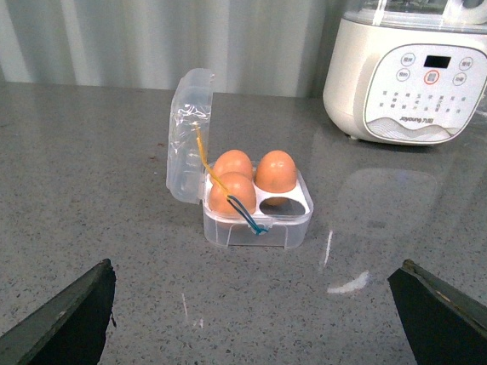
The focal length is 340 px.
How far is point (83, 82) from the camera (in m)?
0.732
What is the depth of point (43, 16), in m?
0.663
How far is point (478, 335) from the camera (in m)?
0.072
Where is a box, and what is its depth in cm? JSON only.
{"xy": [284, 221], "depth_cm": 28.9}
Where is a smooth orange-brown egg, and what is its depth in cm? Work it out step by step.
Position in the image: (277, 169)
Edge pixels: (256, 171), (296, 171)
Size in pixels = 296 - 256 = 40 px
Actual size ≈ 3.8 cm
Distance = focal length × actual size / size in pixels = 340 × 3.8 / 40 = 32.3 cm
